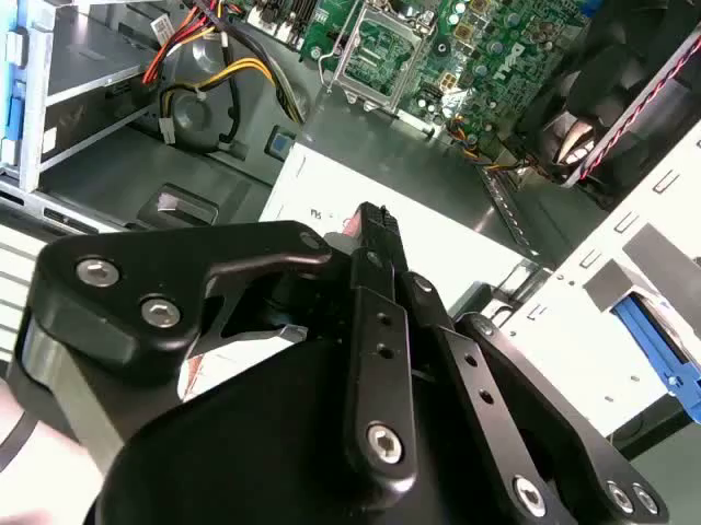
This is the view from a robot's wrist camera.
> Determine the distance from the surface at (x=634, y=173) to the surface at (x=126, y=341).
(a) 21 cm (b) 86 cm (c) 11 cm (d) 43 cm
a
> which is nearer, the surface at (x=342, y=380) or the surface at (x=667, y=490)
(a) the surface at (x=667, y=490) (b) the surface at (x=342, y=380)
b
> How far back from the lens is the surface at (x=126, y=341)?
(a) 5 cm (b) 14 cm (c) 9 cm (d) 7 cm
d
> Which is farther from the spot the photo was taken from, the surface at (x=313, y=82) or the surface at (x=634, y=173)?
(a) the surface at (x=634, y=173) (b) the surface at (x=313, y=82)
b
